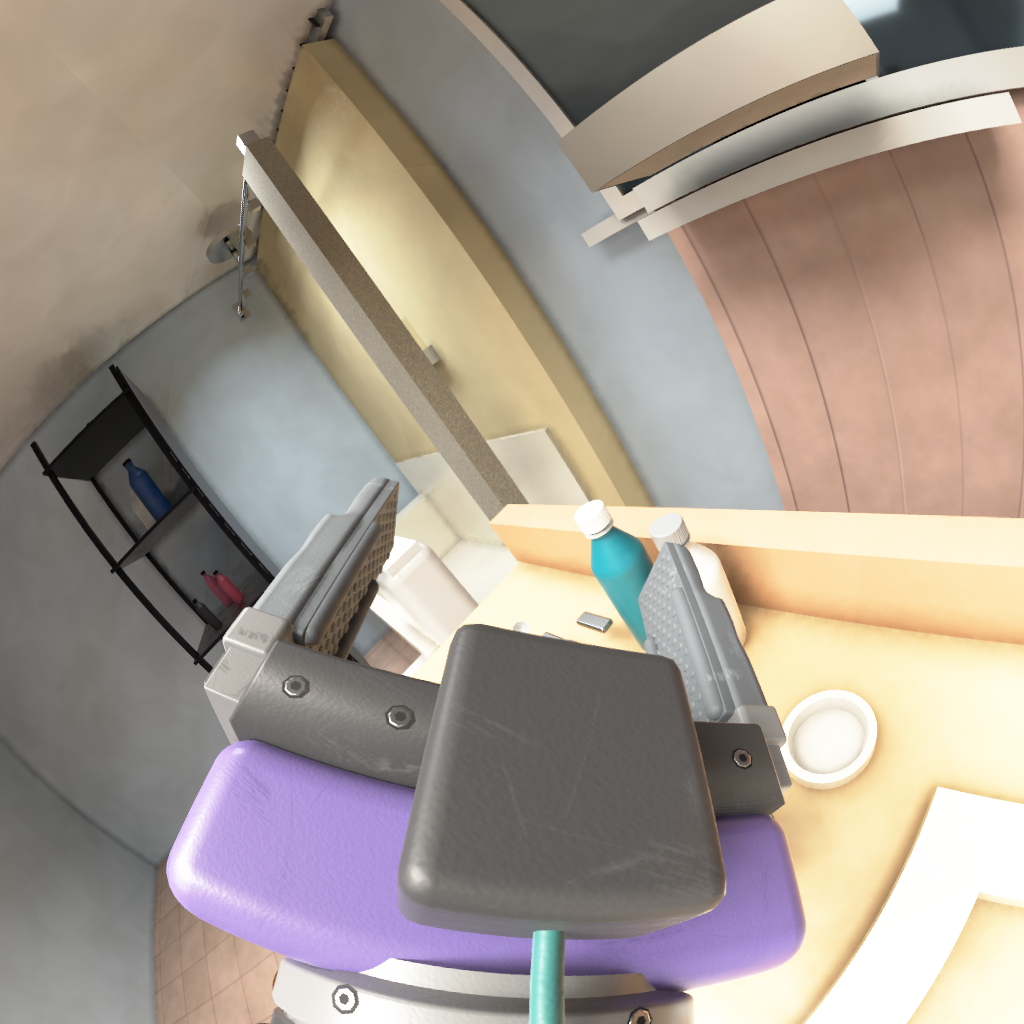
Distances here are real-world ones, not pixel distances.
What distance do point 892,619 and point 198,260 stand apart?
119.96 inches

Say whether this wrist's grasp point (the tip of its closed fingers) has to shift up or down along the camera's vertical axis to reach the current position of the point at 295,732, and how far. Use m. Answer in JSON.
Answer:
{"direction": "down", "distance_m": 0.021}

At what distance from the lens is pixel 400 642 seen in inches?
107.38

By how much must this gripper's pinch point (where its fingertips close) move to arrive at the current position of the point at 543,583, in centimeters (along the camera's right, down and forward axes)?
(4.4, 9.9, 52.3)

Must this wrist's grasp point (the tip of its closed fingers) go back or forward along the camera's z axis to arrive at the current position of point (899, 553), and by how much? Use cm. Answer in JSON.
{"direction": "forward", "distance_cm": 8.8}

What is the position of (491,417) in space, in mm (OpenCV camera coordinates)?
(-81, -375, 1735)

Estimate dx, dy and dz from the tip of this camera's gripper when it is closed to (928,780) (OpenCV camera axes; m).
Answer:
(0.287, 0.177, 0.013)

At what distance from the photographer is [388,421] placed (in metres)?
2.524

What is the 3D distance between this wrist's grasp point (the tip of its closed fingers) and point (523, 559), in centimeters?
60.6

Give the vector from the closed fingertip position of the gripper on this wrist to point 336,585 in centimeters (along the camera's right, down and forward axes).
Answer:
(-4.7, 0.6, -5.9)

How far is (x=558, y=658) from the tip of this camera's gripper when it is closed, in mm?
106

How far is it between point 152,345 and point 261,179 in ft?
5.985

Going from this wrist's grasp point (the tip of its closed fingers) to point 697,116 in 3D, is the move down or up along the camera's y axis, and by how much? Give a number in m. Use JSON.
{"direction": "up", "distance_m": 0.449}

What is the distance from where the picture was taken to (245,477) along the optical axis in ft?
7.903

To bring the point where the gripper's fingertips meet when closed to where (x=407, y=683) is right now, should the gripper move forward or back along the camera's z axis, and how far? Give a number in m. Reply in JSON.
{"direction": "back", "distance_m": 0.089}

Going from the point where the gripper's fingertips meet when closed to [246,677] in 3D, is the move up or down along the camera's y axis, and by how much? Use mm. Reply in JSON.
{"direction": "down", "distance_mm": 20}

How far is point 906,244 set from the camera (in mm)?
430

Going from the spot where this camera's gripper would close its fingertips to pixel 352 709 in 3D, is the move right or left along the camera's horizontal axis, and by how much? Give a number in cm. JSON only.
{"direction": "left", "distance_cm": 3.0}

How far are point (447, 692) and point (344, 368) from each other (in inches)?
107.45

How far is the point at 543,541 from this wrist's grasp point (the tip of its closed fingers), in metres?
0.499
